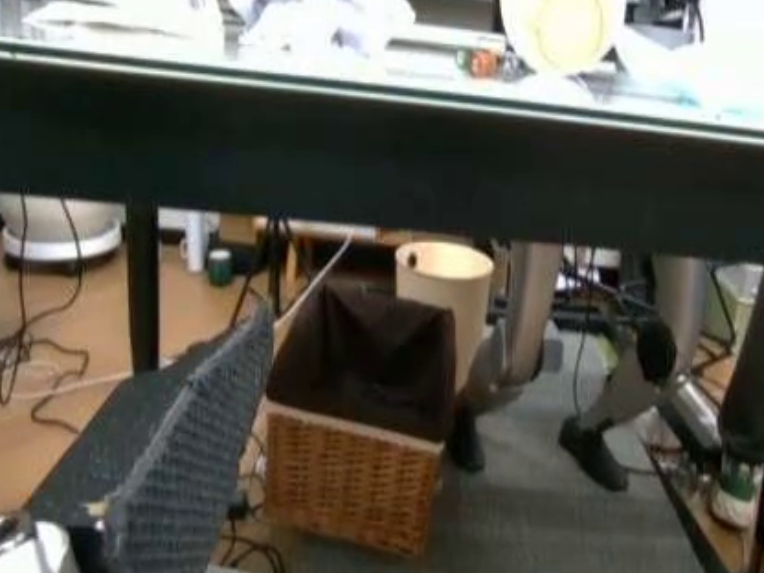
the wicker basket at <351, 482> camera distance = 1.02 m
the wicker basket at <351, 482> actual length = 0.28 m
